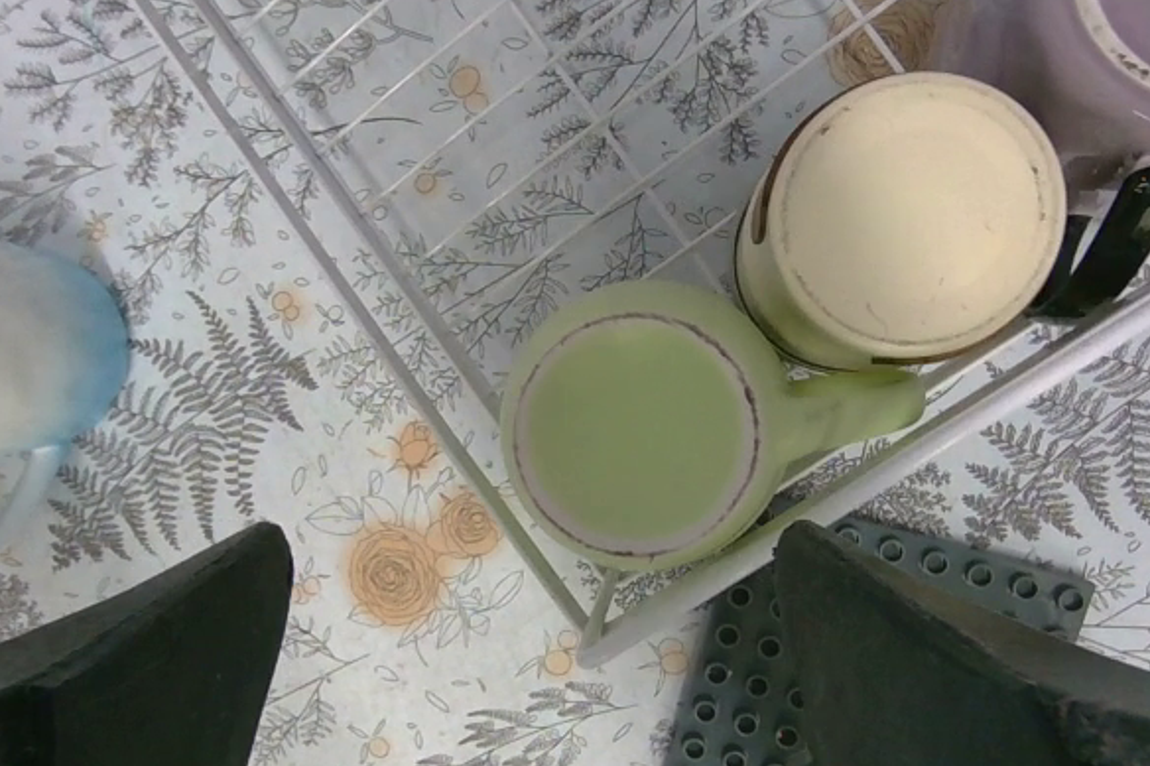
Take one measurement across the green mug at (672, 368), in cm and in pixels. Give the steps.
True size ≈ 6.1 cm
Edges: (617, 284), (763, 506)
Size in the image = sqrt((763 - 617)^2 + (506 - 284)^2) = 266 px
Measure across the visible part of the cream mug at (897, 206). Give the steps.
True size ≈ 6.4 cm
Edges: (884, 80), (913, 360)
Size in the image = sqrt((913 - 884)^2 + (360 - 80)^2) = 281 px
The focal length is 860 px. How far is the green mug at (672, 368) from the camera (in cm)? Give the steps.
Depth = focal length * true size / size in the image = 860 * 6.1 / 266 = 19.7 cm
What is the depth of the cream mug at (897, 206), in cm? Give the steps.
Depth = focal length * true size / size in the image = 860 * 6.4 / 281 = 19.6 cm
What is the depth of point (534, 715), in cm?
35.5
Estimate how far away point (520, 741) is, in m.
0.357
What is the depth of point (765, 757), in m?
0.330
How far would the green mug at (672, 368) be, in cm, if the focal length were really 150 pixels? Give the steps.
Depth = focal length * true size / size in the image = 150 * 6.1 / 266 = 3.4 cm
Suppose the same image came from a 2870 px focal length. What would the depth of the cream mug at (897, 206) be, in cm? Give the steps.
Depth = focal length * true size / size in the image = 2870 * 6.4 / 281 = 65.4 cm
